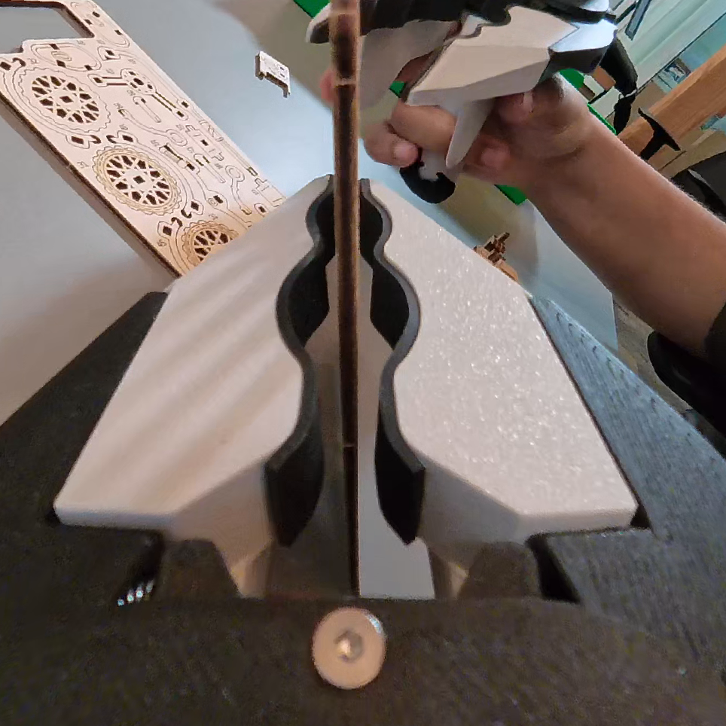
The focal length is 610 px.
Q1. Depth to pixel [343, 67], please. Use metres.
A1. It's 0.076 m away.

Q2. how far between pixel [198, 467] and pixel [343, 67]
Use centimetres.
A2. They're about 5.4 cm apart.

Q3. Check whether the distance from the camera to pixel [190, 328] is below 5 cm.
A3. nope

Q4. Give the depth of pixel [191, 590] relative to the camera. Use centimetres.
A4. 6.3 cm or so.

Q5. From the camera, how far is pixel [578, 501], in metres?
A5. Maybe 0.071 m.

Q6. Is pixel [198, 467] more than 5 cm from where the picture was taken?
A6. yep

